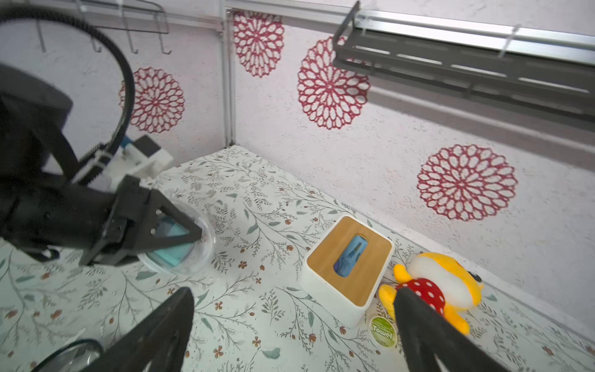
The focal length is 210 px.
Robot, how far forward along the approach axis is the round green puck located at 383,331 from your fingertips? ~145mm.
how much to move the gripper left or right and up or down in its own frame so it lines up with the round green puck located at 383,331 Right 146mm; down 273mm.
